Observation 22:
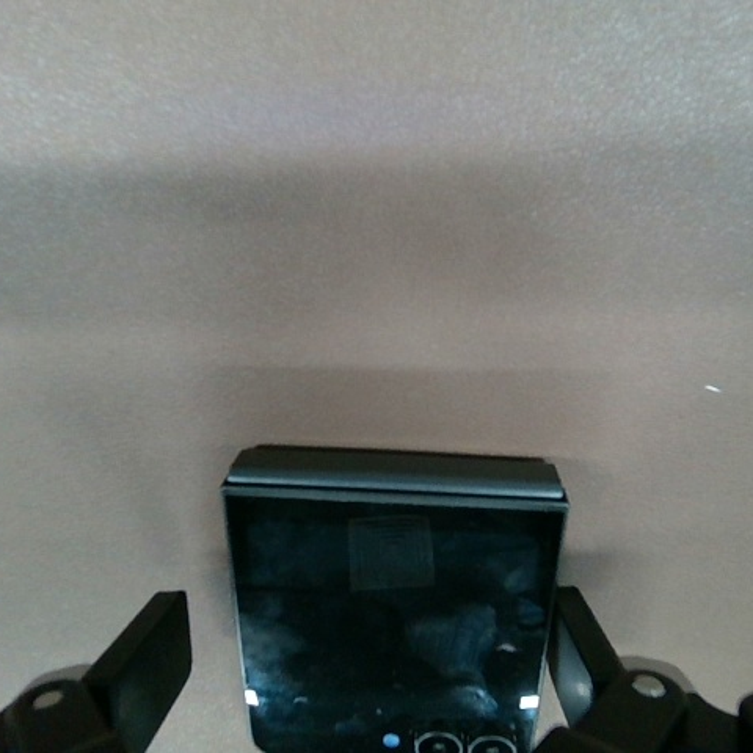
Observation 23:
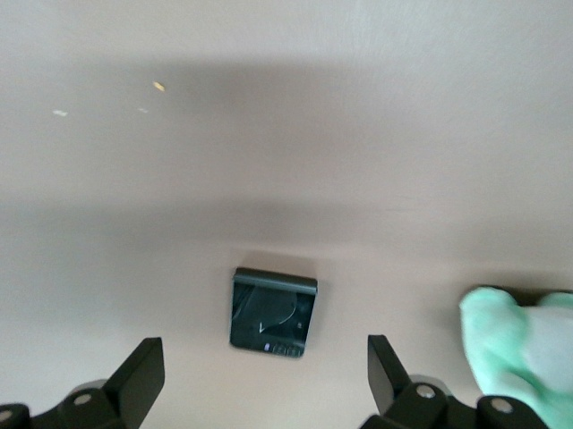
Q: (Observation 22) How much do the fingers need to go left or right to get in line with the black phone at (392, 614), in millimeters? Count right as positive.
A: 7
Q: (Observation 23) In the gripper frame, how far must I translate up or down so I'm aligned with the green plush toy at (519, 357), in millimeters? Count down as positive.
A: 39
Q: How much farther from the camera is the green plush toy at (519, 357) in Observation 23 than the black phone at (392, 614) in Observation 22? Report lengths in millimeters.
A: 87
